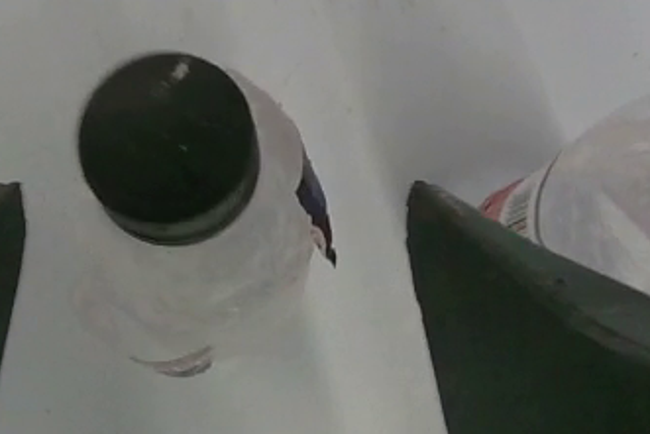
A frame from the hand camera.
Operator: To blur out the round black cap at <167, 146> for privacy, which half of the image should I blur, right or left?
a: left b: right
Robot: a
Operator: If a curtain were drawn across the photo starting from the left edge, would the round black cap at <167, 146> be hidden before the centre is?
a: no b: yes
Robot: b
